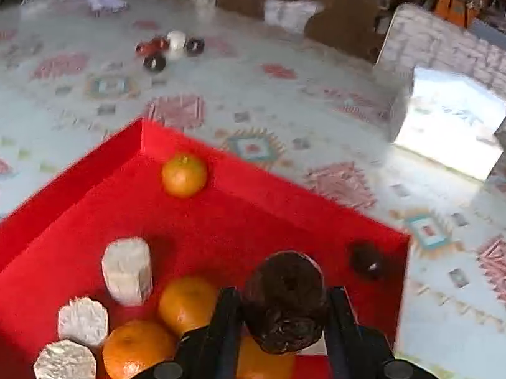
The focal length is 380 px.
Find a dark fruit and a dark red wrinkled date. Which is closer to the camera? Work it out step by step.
Dark fruit: at (369, 258), depth: about 26.4 cm
Dark red wrinkled date: at (289, 302), depth: about 10.7 cm
Compare the depths: 10.7 < 26.4
Closer: dark red wrinkled date
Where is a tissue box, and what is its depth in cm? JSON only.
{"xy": [448, 126], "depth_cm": 42.3}
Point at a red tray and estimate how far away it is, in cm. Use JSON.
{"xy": [36, 251], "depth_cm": 21.1}
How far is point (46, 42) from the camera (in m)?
0.445
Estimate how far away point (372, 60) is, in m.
0.914
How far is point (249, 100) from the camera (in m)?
0.443
